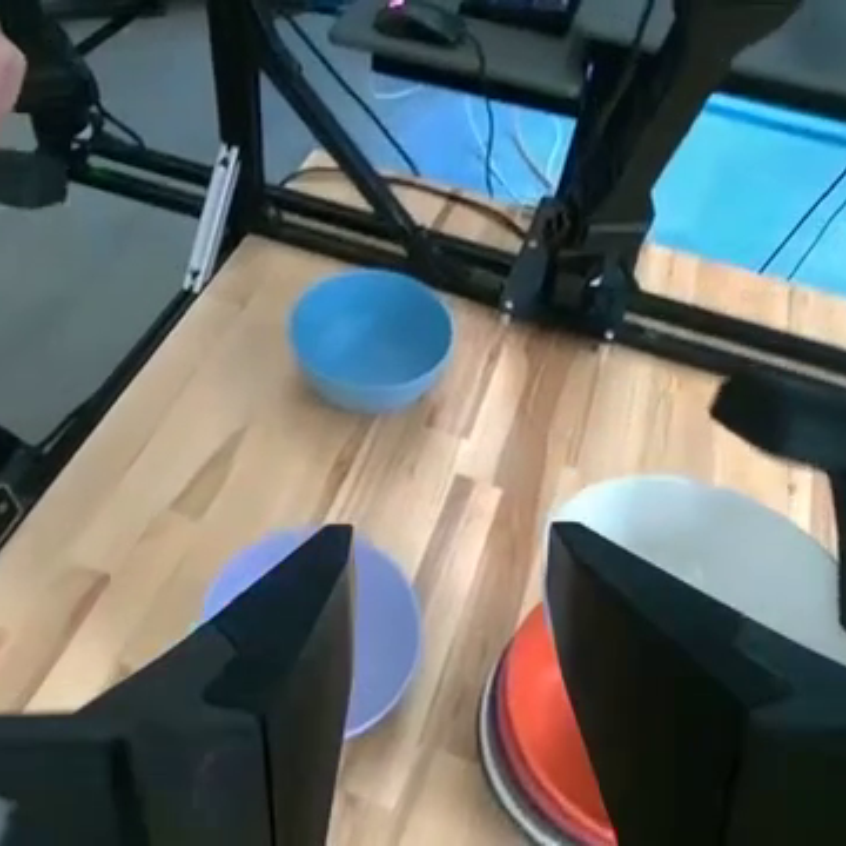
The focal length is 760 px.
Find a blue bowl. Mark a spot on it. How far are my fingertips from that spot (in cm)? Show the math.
Where the fingertips would meet: pixel (460, 556), depth ≈ 10.9 cm
Blue bowl: pixel (370, 320), depth ≈ 74.2 cm
Ahead = object depth - fingertip depth = 74.2 - 10.9 = 63.3 cm
Right of the fingertips ≈ -2.7 cm
Down from the fingertips ≈ -12.2 cm
Straight-line distance = √(ahead² + right² + down²) = √(63.3² + (-2.7)² + (-12.2)²) = 64.5 cm
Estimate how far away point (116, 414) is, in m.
0.696
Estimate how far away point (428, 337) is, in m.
0.718
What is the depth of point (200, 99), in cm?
269.5
